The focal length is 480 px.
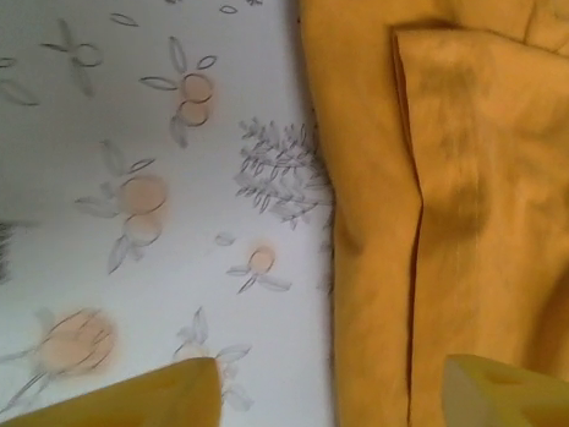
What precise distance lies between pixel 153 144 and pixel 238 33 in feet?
0.152

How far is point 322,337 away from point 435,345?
0.040 metres

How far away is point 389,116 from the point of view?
0.157 m

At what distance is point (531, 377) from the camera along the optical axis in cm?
7.6

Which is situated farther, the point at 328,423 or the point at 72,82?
the point at 328,423

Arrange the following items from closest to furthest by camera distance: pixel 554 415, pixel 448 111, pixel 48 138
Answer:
pixel 554 415
pixel 48 138
pixel 448 111

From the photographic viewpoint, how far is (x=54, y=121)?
0.436 feet

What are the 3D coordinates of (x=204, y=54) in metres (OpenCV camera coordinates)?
(-0.025, -0.050, 0.151)

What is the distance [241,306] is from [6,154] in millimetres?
79

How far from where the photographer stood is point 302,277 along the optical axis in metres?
0.166

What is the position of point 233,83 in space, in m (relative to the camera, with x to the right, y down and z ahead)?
(-0.016, -0.042, 0.155)

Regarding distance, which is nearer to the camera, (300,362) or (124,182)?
(124,182)

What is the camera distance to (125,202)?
14.1cm

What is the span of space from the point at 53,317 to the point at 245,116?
0.081 metres

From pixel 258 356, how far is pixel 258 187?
0.056 meters

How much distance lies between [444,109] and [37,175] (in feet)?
0.410

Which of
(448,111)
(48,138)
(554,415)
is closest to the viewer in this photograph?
(554,415)

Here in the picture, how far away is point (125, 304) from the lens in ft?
0.463

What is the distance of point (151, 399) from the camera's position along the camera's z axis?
0.252ft

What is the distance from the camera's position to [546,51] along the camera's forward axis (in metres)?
0.187

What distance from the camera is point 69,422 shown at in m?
0.072

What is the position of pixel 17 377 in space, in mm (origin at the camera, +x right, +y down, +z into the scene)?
(-69, 42, 130)
